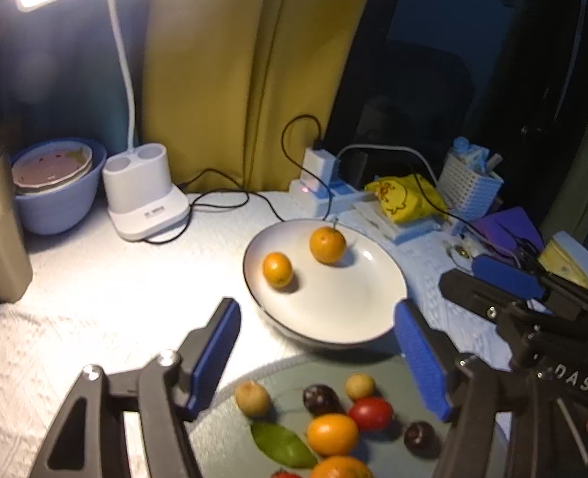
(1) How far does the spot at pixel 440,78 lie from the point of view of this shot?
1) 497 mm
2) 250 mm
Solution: 1) 497 mm
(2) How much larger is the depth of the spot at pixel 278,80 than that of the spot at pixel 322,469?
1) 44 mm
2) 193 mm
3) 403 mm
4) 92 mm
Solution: 2) 193 mm
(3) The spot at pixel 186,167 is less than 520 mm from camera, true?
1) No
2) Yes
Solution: 2) Yes
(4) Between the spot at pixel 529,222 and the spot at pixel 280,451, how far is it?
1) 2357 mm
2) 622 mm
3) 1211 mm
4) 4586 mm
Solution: 2) 622 mm
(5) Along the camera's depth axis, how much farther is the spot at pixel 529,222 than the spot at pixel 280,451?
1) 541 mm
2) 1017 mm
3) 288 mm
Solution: 3) 288 mm
